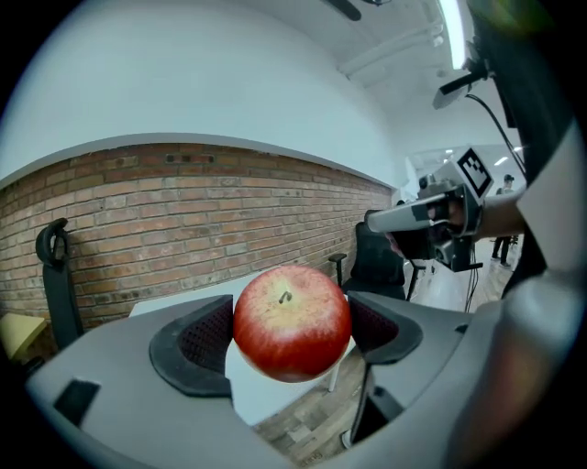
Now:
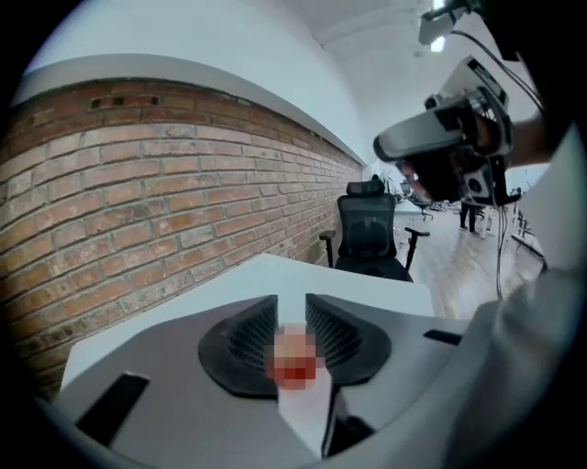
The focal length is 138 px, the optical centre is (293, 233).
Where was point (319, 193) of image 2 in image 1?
[336, 220]
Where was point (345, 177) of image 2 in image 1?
[368, 203]
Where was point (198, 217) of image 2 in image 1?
[239, 237]
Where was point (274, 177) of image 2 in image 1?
[295, 210]
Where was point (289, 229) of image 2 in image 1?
[304, 249]
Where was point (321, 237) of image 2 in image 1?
[330, 259]
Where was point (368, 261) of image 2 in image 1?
[374, 285]
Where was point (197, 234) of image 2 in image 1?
[237, 248]
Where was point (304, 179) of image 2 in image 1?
[321, 209]
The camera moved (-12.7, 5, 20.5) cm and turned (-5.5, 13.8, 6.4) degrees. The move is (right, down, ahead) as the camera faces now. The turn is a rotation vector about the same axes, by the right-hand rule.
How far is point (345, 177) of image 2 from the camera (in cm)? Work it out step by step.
Same point in image 1: (368, 203)
Lens distortion: too large to triangulate
Estimated depth ≈ 154.9 cm
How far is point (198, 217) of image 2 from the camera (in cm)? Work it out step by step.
Same point in image 1: (239, 237)
Lens distortion: too large to triangulate
Estimated depth ≈ 38.4 cm
